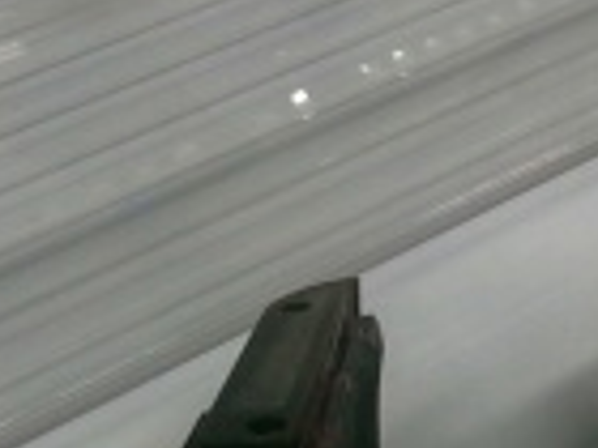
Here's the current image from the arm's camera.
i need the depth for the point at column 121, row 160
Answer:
Around 0.147 m.
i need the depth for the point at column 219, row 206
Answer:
Around 0.139 m.
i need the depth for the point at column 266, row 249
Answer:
Around 0.134 m.
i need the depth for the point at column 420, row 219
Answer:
Around 0.133 m.
